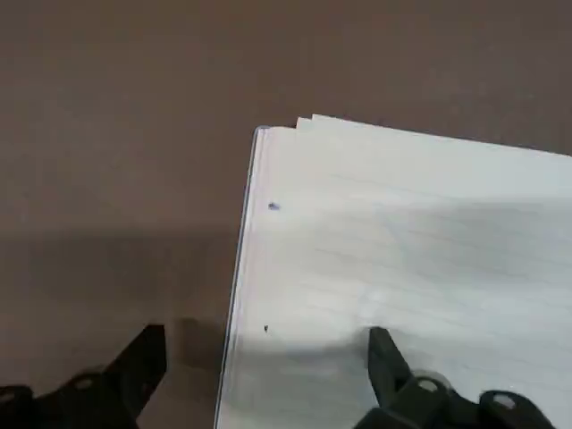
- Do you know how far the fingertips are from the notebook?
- ~0.081 m
